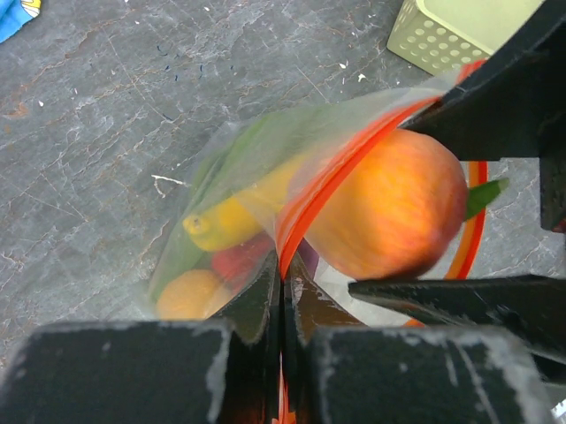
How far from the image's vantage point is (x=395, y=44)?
0.387 meters

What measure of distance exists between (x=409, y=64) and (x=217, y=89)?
23.0 cm

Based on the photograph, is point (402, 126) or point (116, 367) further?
point (402, 126)

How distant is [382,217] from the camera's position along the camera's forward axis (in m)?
0.131

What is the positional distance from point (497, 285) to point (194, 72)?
0.344 metres

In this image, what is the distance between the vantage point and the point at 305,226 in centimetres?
12.0

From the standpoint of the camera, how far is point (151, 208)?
0.342 m

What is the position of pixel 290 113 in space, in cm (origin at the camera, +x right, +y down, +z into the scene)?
(0.2, -10.5, 37.2)

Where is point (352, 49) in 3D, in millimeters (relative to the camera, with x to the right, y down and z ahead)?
(74, -187, 395)

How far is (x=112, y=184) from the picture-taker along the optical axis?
0.335m

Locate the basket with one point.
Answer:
(460, 31)

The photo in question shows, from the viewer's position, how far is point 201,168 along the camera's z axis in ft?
1.160

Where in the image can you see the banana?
[221, 225]

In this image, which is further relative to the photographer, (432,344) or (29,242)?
(29,242)

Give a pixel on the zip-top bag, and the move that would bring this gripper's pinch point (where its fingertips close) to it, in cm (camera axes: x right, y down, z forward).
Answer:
[230, 159], offset (-5.7, -7.2, 20.4)

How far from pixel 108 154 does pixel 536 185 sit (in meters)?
0.505

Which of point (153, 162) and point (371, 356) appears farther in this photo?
point (153, 162)

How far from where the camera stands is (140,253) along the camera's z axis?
1.107 ft

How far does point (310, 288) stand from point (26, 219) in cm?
33.2

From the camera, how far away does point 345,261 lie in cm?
14.7
